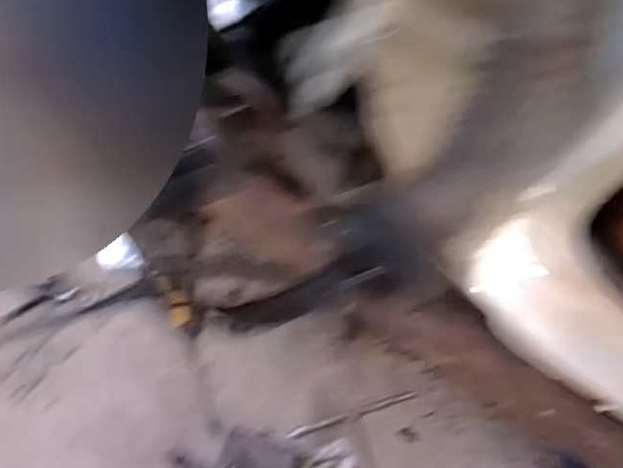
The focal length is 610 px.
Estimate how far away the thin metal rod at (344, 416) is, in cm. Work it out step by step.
Opposite edges: (287, 438), (416, 392)
True span ≈ 20.7 cm
Span in the image = √((416 − 287)² + (438 − 392)²) = 137 px
Depth = focal length × true span ÷ span in the image = 610 × 20.7 ÷ 137 = 92.2 cm
